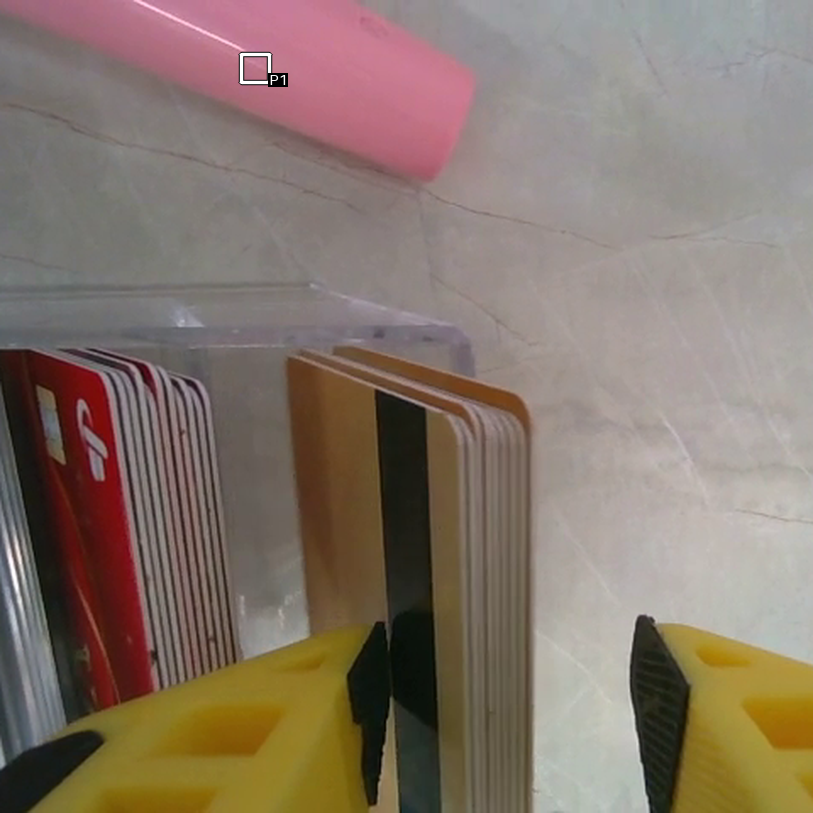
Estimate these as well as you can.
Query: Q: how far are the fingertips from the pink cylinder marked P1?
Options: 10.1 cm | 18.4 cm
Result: 10.1 cm
